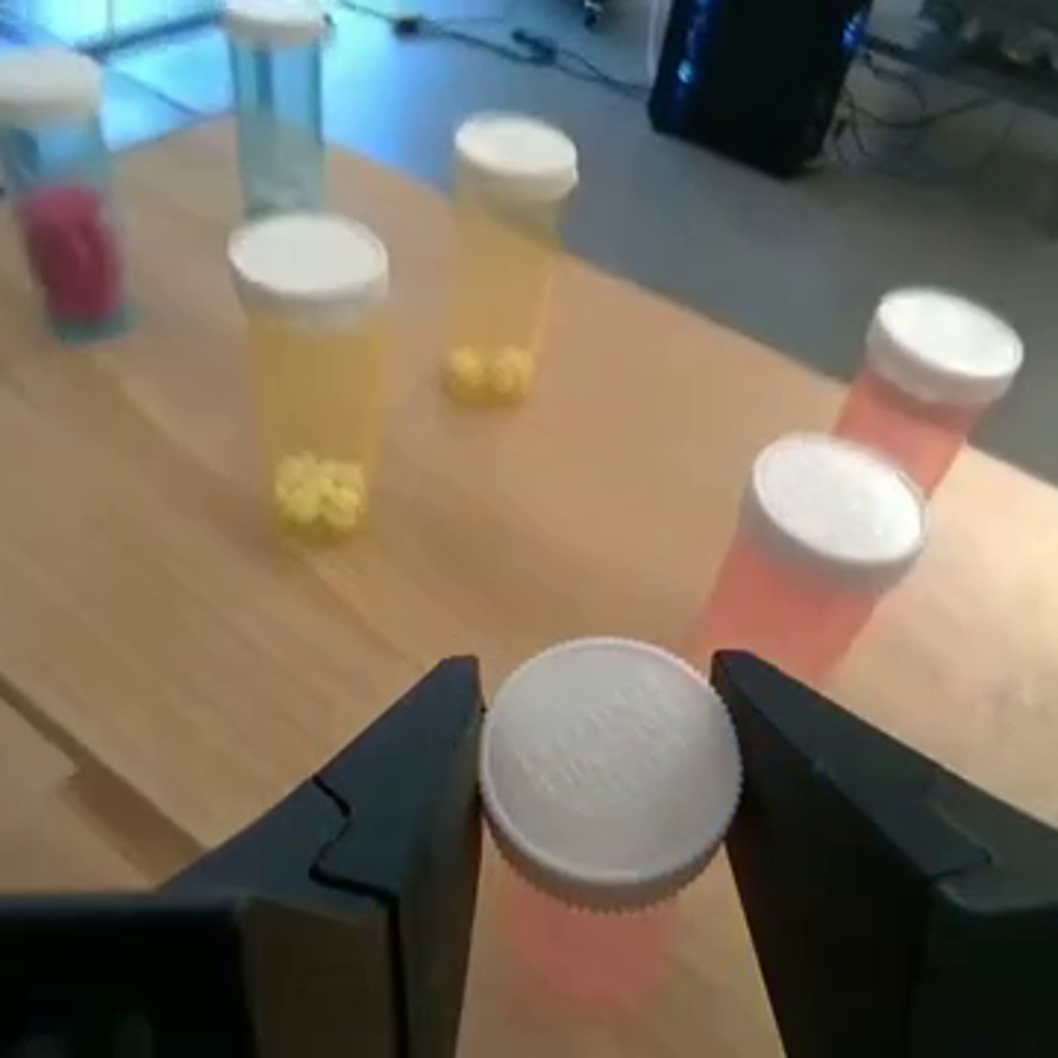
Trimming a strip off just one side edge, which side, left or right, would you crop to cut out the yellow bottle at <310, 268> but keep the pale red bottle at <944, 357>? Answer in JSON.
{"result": "left"}
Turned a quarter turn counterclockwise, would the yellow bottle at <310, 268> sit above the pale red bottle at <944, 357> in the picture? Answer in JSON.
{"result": "no"}
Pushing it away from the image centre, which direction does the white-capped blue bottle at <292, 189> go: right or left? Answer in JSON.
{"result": "left"}
